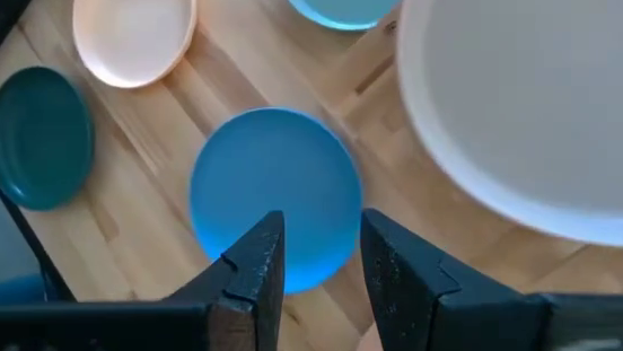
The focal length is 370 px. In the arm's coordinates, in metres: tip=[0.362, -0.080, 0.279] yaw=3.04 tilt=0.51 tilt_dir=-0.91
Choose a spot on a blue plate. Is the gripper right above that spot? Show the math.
Blue plate: at (273, 166)
Going straight down, the gripper lands at: (401, 182)
Gap right in the picture ≈ -0.136 m
Gap up in the picture ≈ 0.016 m
Picture right, in the arm's axes = (cos(yaw), sin(yaw)) = (cos(3.04), sin(3.04)) = (-0.995, 0.101)
Picture up, in the arm's axes = (-sin(yaw), cos(yaw)) = (-0.101, -0.995)
Move = gap right × picture right + gap up × picture up = -0.136 × (-0.995, 0.101) + 0.016 × (-0.101, -0.995) = (0.134, -0.030) m
Target = tip + move = (0.362, -0.080) + (0.134, -0.030) = (0.496, -0.110) m
Distance to move = √(0.134² + (-0.030)²) = 0.137 m
Lined up (within 0.02 m)? 0.137 ≥ 0.02, so no
